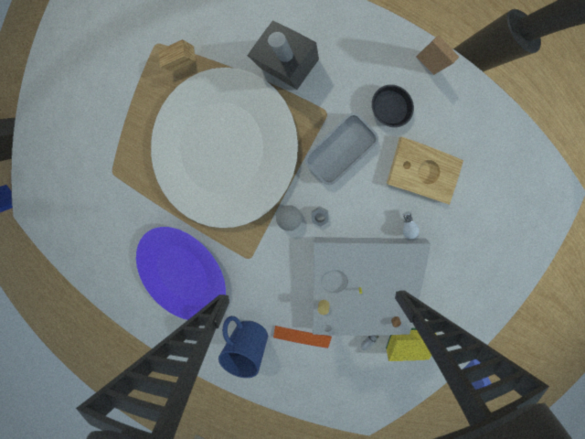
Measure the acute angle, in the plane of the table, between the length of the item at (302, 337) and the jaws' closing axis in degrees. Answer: 9
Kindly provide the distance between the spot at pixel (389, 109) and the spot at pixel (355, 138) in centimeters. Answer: 7
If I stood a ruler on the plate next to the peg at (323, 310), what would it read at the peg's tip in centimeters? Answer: 2
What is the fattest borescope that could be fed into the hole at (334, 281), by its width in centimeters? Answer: 5
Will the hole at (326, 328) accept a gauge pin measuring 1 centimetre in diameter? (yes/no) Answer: Yes.
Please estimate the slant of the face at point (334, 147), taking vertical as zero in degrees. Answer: 90
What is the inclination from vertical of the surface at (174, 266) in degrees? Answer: 90
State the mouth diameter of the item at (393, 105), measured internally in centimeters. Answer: 6
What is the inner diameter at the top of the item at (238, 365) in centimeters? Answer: 7
